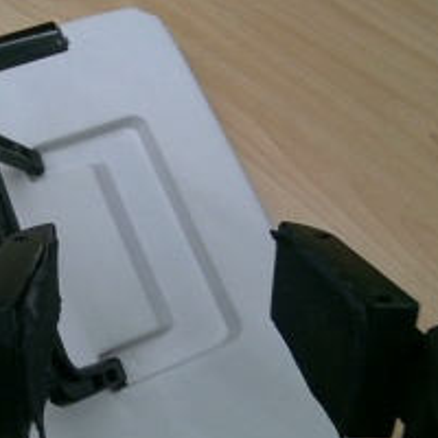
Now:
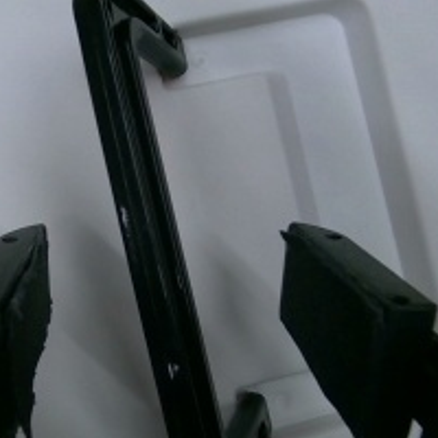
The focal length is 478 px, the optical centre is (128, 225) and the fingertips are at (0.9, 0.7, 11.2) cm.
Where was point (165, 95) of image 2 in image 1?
[31, 185]
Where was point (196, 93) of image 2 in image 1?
[50, 181]
